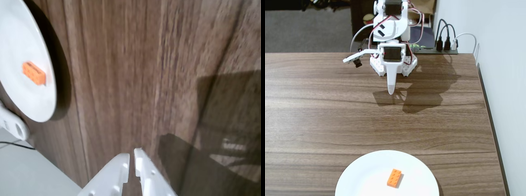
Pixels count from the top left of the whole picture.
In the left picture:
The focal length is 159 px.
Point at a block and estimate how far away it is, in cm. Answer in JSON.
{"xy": [34, 73], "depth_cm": 22.1}
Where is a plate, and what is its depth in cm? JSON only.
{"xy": [6, 31], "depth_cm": 24.7}
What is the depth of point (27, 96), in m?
0.286
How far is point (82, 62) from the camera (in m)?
0.177
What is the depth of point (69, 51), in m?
0.185
